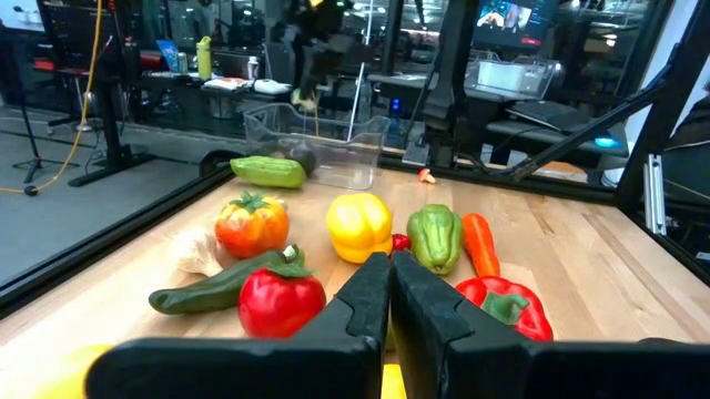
Of the spot at pixel 301,336 and the spot at pixel 592,263, which lies nearer to the camera?
[A] the spot at pixel 592,263 [B] the spot at pixel 301,336
B
Quick check: how far is the spot at pixel 403,286 from the spot at pixel 592,263?
[A] 51.8 cm [B] 31.3 cm [C] 85.5 cm
A
Compute the depth of the spot at pixel 650,234 in camera coordinates.
[A] 109.2 cm [B] 60.6 cm
B
Judge whether the spot at pixel 403,286 lies more than 7 cm away from the camera.
[A] Yes [B] No
A
The spot at pixel 631,170 is how far from the camera?
[A] 68.2 cm [B] 147.7 cm [C] 31.5 cm
A
What's the camera depth reading for the spot at pixel 69,88?
[A] 345.0 cm [B] 107.2 cm [C] 59.8 cm [D] 192.4 cm
A
How distant is the spot at pixel 650,234 from the spot at pixel 301,336?
[A] 42.9 cm [B] 130.0 cm [C] 74.7 cm
C
How far would I have to move to get from the spot at pixel 69,88 to the spot at pixel 631,170 in a straight line?
[A] 446.1 cm [B] 294.7 cm [C] 194.6 cm [D] 128.6 cm
A
